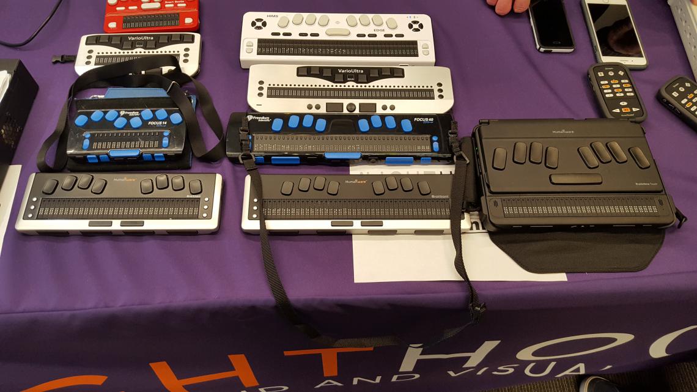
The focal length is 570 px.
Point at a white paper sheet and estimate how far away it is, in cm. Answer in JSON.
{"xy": [432, 251], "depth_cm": 73.4}
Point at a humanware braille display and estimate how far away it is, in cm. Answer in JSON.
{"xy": [353, 203], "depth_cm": 74.4}
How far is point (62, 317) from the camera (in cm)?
68.6
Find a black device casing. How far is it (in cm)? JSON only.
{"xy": [568, 201], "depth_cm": 73.7}
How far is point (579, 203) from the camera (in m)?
0.736
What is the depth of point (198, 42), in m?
0.882
